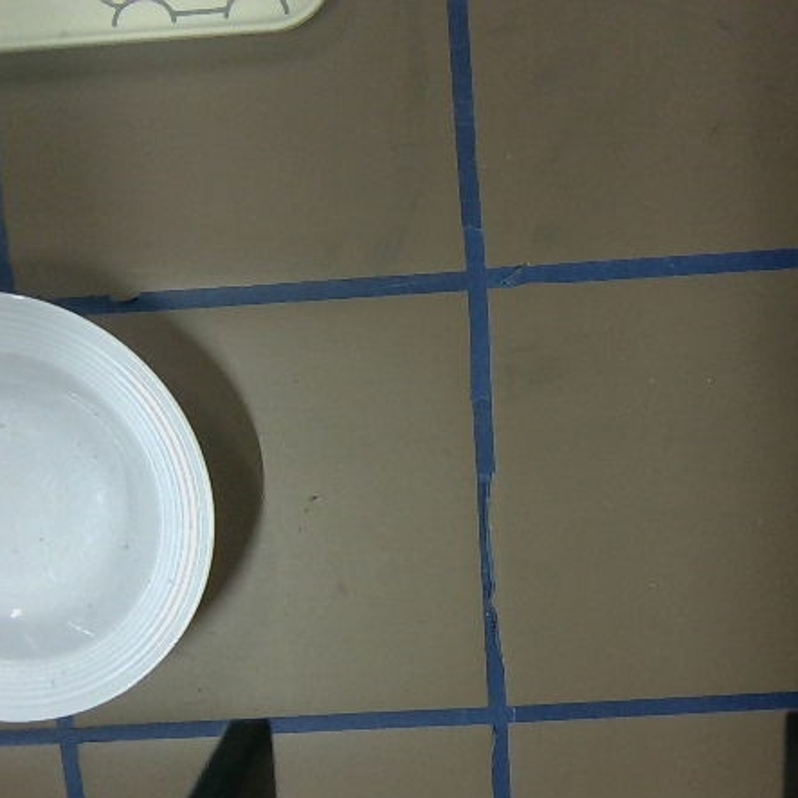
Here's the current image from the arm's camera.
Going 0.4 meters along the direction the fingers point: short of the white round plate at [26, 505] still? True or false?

False.

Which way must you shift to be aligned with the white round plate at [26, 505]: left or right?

Left.

